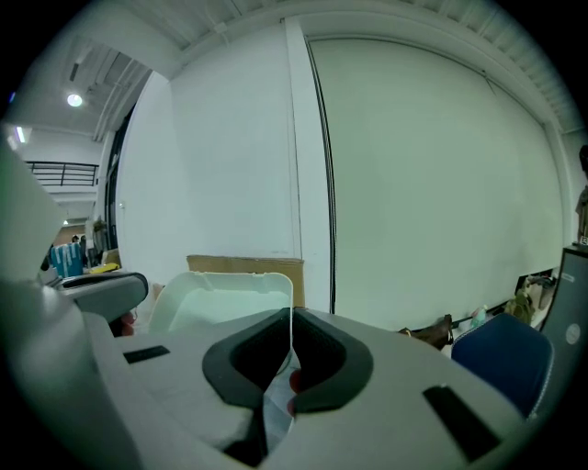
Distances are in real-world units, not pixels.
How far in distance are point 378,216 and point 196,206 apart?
0.884m

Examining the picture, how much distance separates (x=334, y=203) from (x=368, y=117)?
1.746 feet

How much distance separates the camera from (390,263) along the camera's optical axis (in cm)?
58.5

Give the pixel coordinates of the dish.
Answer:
(220,295)

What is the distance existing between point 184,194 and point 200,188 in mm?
138

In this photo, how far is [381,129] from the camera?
54.2 cm

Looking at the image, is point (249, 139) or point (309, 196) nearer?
point (309, 196)

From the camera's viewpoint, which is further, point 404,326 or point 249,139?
point 404,326

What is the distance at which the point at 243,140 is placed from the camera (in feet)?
1.673

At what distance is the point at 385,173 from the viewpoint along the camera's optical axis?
56.4cm

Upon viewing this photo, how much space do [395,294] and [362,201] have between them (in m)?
0.499

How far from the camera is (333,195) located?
1.994 ft

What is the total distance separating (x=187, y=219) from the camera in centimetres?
61.6

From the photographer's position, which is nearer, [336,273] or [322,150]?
[322,150]

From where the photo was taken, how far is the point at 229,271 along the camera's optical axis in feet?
1.782

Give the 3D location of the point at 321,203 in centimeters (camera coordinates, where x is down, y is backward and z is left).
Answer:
(-10.4, -43.0, -8.6)

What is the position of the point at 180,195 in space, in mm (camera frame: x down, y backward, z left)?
(-220, -618, 623)

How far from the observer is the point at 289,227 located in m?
0.490
